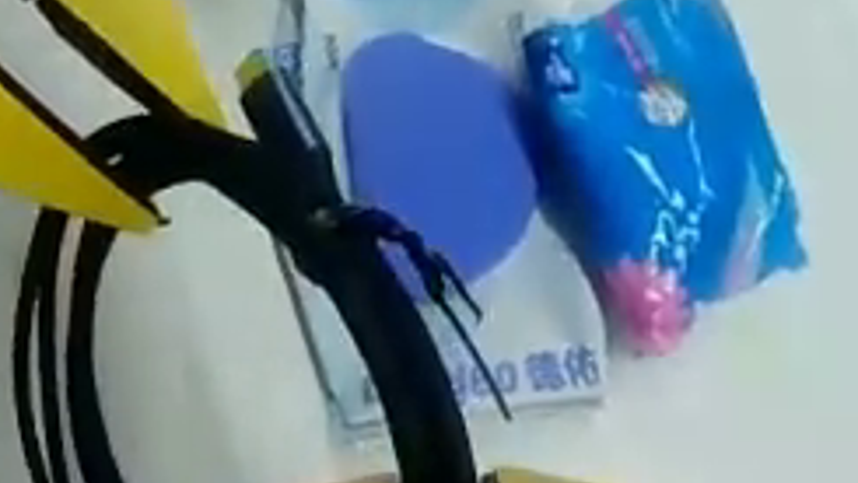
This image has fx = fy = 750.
Judging by the image, how wide do you think the blue bag @ (667, 152) is? No need to be exact.

Best guess: 3 inches.

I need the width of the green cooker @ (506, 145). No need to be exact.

This image doesn't seem to have a green cooker in it.

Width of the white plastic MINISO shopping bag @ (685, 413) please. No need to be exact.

I can't find the white plastic MINISO shopping bag in this picture.

